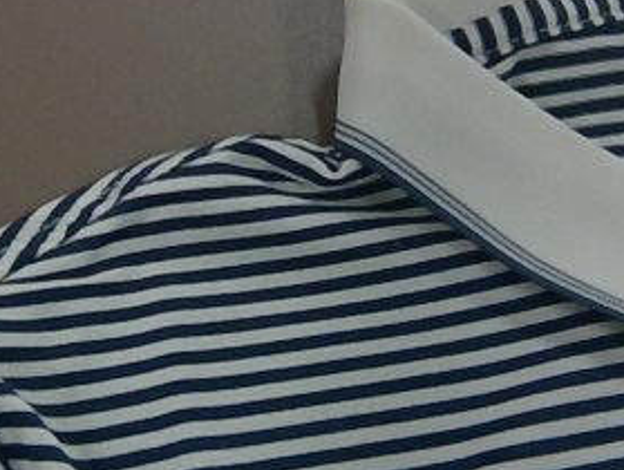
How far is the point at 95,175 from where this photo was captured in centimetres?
23.6

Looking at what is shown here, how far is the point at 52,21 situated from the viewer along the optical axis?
25.2 cm

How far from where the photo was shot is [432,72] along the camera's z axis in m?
0.242

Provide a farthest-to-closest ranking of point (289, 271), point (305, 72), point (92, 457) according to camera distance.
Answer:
point (305, 72)
point (289, 271)
point (92, 457)

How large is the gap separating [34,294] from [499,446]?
10.1 cm

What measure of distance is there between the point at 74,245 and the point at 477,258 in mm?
89

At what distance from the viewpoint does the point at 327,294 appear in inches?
9.06

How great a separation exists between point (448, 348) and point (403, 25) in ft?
0.244

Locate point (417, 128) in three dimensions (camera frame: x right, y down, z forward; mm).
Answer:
(23, -24, 237)

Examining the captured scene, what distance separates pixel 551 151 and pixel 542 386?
54 millimetres

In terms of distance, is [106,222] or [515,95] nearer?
[106,222]

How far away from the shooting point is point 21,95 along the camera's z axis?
242 millimetres

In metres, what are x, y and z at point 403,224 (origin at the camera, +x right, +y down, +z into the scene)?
(0.020, -0.002, 0.237)

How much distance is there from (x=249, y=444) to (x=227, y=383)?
0.044 feet

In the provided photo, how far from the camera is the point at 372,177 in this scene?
24.0 cm

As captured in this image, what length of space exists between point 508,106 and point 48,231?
10.9 cm

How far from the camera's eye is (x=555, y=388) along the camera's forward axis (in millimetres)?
228

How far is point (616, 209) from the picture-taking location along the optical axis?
24.4 cm

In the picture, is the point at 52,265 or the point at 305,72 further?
the point at 305,72

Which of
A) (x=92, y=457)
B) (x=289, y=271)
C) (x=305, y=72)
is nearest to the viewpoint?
(x=92, y=457)

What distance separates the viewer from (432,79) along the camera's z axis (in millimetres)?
241

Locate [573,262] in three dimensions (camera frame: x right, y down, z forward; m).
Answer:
(0.057, 0.006, 0.235)
